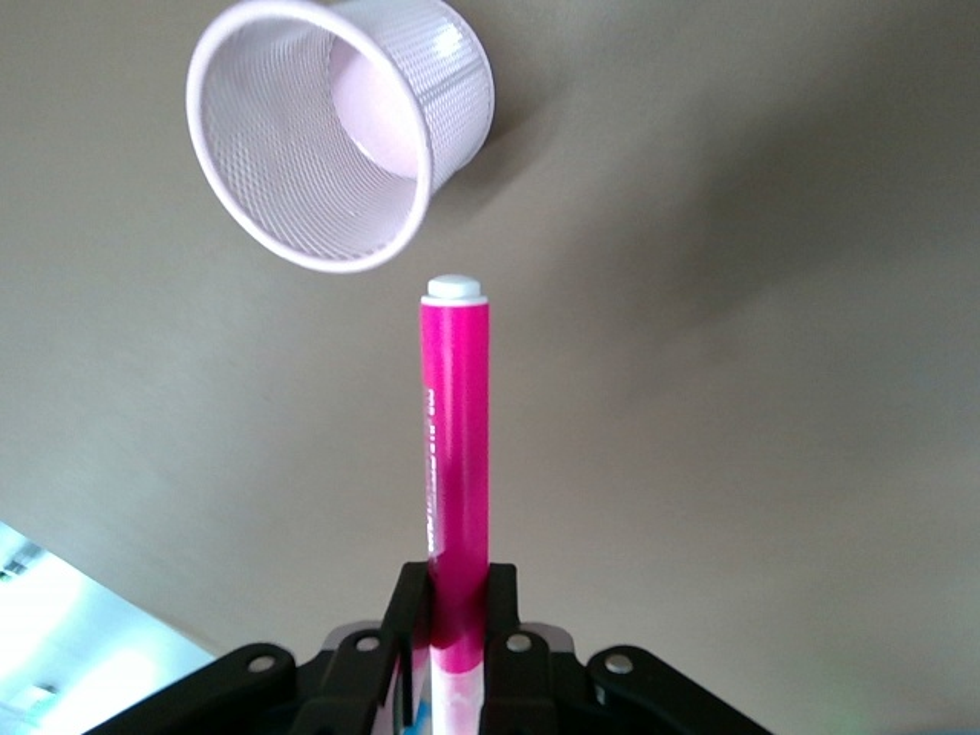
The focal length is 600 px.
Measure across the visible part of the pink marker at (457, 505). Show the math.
Real span ~ 1.4 cm
Edge pixels: (427, 505), (487, 505)
Apparent span = 487 - 427 = 60 px
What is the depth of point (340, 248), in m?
0.220
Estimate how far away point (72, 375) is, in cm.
46.2
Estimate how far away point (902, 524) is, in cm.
33.2
